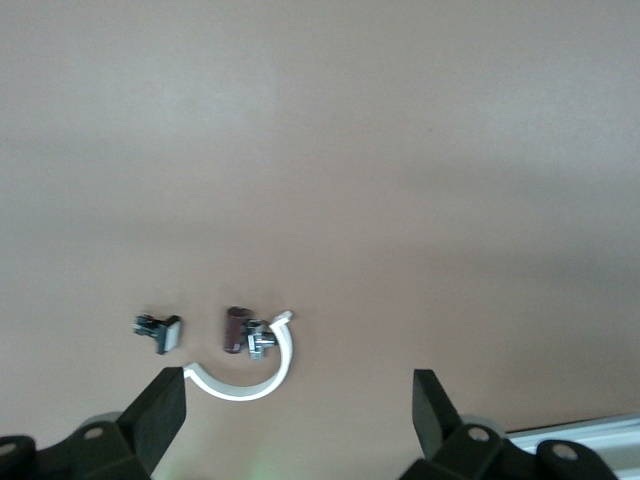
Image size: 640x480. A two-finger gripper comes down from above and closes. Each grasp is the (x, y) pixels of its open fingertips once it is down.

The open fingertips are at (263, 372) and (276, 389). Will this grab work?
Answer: Yes

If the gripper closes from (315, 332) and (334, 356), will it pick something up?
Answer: No

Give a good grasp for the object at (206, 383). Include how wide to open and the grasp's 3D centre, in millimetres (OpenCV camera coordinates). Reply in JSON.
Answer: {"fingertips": [[260, 369], [278, 393]], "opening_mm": 47, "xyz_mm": [-81, 207, 582]}

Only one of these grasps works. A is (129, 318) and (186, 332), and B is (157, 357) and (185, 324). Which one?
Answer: A

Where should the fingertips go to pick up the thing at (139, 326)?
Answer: [[162, 357], [163, 305]]

